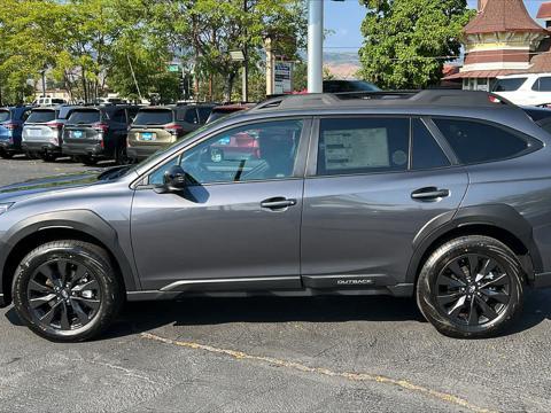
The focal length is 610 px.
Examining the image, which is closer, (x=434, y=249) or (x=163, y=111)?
(x=434, y=249)

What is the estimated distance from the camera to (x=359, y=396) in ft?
11.6

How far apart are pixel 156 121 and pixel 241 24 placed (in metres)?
10.3

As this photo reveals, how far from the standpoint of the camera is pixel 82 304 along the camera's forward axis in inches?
176

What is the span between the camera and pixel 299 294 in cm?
440

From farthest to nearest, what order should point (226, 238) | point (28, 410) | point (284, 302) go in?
1. point (284, 302)
2. point (226, 238)
3. point (28, 410)

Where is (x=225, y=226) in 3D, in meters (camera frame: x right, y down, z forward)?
(-0.35, 0.14, 4.24)

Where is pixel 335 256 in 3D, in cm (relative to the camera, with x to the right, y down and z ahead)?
(43, 35, 429)

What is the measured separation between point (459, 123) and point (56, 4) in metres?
27.0

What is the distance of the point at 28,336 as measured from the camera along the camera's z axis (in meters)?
4.65

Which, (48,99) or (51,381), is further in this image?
(48,99)

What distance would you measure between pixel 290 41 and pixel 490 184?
21.9 metres

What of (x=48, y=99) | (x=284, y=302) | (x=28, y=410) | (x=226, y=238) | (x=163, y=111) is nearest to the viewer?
(x=28, y=410)

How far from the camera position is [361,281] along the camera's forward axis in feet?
14.2

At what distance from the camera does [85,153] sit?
17.0 m

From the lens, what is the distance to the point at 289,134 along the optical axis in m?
4.46

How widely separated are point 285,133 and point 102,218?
145 cm

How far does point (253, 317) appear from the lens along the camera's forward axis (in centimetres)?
493

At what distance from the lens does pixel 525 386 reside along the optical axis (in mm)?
3649

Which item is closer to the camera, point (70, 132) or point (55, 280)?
point (55, 280)

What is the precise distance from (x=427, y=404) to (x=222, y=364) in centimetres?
137

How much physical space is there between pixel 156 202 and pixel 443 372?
88.5 inches

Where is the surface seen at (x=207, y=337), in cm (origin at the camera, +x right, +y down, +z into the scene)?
(-51, 98, 452)
